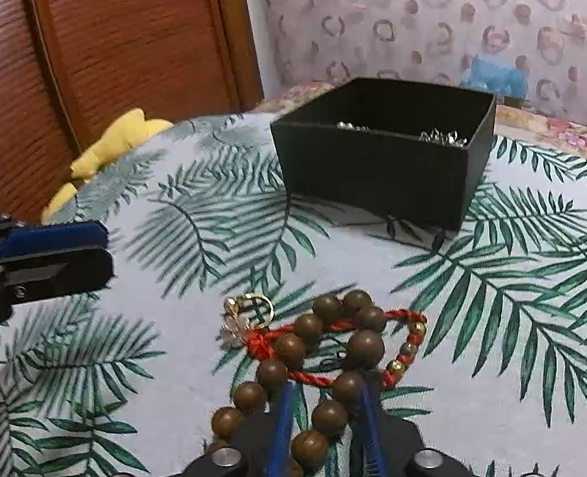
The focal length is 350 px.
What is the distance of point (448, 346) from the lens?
0.455ft

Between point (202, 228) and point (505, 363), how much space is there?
20.8 cm

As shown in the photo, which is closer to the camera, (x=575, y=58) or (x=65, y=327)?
(x=65, y=327)

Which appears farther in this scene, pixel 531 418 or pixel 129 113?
pixel 129 113

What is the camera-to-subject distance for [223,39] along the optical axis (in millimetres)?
1258

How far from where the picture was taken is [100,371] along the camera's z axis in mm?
166

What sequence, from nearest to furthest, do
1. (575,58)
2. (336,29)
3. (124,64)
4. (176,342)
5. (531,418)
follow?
(531,418) < (176,342) < (124,64) < (575,58) < (336,29)

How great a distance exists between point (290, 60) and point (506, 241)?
2.326m

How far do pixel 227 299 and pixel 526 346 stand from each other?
5.81 inches

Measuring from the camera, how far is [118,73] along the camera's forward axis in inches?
35.69

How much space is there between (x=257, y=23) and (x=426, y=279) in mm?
2445

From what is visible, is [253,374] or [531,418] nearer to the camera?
[531,418]

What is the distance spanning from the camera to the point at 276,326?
0.167 metres

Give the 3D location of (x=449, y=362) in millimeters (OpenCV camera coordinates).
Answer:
(66, 51, 132)

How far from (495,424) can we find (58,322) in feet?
0.881

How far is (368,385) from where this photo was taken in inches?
4.23

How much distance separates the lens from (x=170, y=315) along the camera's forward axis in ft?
0.614

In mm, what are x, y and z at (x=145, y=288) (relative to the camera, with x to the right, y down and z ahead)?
(-96, 29, 211)

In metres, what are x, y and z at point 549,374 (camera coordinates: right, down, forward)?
(0.111, 0.054, 0.114)

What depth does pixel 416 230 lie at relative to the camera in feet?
0.665

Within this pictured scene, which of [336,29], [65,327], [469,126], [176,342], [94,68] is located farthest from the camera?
[336,29]

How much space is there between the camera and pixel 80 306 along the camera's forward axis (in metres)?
0.214

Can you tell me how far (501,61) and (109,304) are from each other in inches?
82.62
